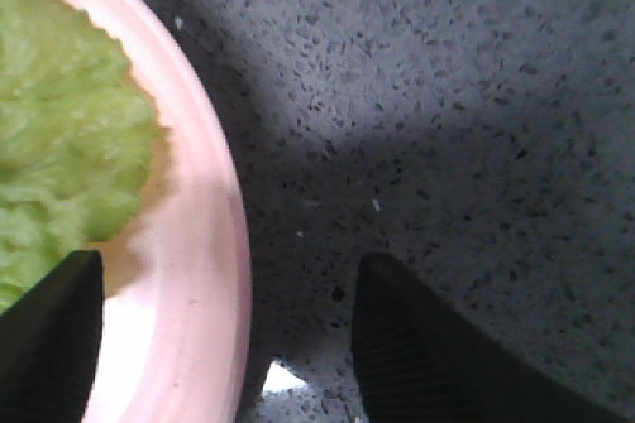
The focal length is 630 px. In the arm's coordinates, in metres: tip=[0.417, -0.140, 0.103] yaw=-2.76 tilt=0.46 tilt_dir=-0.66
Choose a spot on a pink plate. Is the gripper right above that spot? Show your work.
Pink plate: pixel (166, 392)
Spot straight below the gripper: (251, 278)
Gap right in the picture ~ -0.024 m
Gap up in the picture ~ -0.032 m
Picture right, in the arm's axes = (cos(yaw), sin(yaw)) = (cos(-2.76), sin(-2.76)) = (-0.928, -0.372)
Picture up, in the arm's axes = (-sin(yaw), cos(yaw)) = (0.372, -0.928)
Move = gap right * picture right + gap up * picture up = -0.024 * (-0.928, -0.372) + (-0.032) * (0.372, -0.928) = (0.010, 0.039) m
Goal = tip + move = (0.417, -0.140) + (0.010, 0.039) = (0.427, -0.101) m
Length of the move = sqrt(0.010**2 + 0.039**2) = 0.040 m
Lined up (within 0.02 m)? 0.040 >= 0.02, so no
